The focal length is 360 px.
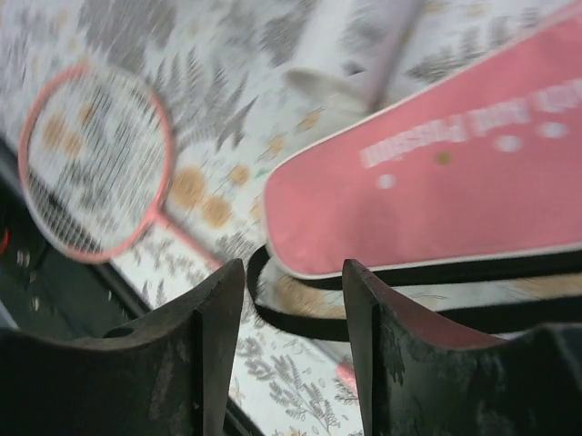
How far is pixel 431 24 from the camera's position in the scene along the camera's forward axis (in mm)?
265

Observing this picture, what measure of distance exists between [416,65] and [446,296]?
0.17m

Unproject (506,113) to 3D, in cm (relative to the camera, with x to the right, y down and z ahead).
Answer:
(13.3, -6.8, 22.0)

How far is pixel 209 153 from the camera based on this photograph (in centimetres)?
33.1

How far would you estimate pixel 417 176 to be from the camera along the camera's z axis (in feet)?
0.75

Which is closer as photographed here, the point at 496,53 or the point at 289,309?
the point at 496,53

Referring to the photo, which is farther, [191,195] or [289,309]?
[191,195]

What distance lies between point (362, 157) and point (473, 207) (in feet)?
0.26

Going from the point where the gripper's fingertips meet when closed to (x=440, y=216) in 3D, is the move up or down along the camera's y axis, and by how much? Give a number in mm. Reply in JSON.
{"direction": "up", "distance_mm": 23}

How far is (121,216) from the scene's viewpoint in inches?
14.42

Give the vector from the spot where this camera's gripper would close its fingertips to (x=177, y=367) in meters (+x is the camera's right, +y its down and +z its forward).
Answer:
(-0.021, 0.009, -0.079)

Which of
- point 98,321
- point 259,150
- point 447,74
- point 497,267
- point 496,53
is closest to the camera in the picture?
point 497,267

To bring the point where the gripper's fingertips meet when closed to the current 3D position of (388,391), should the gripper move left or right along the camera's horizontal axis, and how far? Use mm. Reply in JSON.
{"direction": "right", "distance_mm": 23}

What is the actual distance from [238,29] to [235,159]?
0.12m

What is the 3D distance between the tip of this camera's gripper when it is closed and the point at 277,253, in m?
0.11

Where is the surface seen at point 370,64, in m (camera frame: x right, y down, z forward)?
(0.049, -0.102, 0.230)

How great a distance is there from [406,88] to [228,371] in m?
0.24

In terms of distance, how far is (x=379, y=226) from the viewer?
0.24m

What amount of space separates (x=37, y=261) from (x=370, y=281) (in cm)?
43.0

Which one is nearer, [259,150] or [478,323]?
[478,323]

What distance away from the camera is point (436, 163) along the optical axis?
0.743 feet

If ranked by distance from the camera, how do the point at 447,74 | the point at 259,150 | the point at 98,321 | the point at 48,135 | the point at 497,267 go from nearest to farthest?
the point at 497,267 < the point at 447,74 < the point at 259,150 < the point at 98,321 < the point at 48,135

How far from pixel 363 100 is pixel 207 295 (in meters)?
0.19

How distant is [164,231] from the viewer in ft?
1.13

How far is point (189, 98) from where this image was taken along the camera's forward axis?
346 mm

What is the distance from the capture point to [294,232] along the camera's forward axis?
26.1 cm

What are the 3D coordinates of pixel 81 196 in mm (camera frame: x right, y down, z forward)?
(-237, -28, 392)
